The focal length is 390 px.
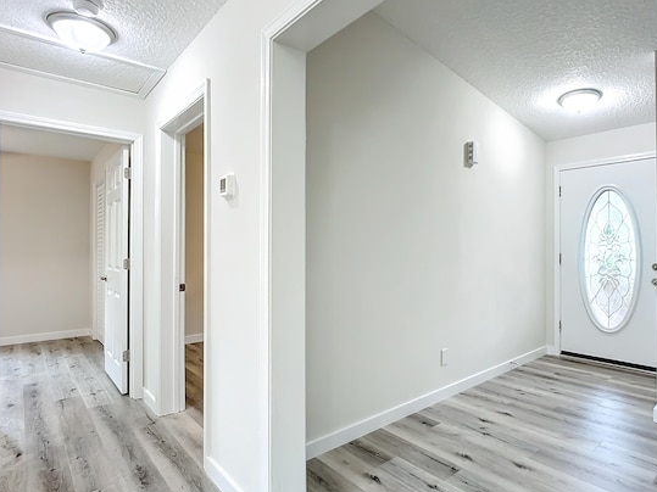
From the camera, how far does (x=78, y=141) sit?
445 cm

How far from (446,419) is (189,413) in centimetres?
186

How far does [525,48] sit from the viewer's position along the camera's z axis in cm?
271

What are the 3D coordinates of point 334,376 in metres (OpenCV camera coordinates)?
(0.04, 0.79, 2.31)

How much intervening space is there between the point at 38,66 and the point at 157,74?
733mm

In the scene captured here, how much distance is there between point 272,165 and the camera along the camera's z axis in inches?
62.7

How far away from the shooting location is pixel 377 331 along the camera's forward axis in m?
2.53

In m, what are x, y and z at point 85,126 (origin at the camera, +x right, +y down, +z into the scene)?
(-1.78, -0.88, 2.92)

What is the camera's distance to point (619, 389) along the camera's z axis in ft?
10.5

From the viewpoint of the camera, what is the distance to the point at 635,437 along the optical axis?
237 cm

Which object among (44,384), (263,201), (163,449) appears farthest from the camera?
(44,384)

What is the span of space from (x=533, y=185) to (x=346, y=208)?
108 inches

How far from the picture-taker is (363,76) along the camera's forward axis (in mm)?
2479

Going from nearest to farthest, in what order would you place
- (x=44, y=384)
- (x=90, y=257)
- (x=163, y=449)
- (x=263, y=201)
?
(x=263, y=201)
(x=163, y=449)
(x=44, y=384)
(x=90, y=257)

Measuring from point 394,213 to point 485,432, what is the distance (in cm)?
156

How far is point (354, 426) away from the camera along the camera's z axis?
2401 millimetres

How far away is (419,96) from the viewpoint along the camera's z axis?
2.84 m

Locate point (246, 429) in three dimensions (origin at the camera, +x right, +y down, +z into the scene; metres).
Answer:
(-0.37, 0.84, 1.77)

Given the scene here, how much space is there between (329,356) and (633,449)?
191 cm

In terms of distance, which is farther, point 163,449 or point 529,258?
point 529,258

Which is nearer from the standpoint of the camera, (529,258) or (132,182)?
(132,182)

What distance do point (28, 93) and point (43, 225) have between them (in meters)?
3.14

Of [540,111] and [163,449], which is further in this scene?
[540,111]
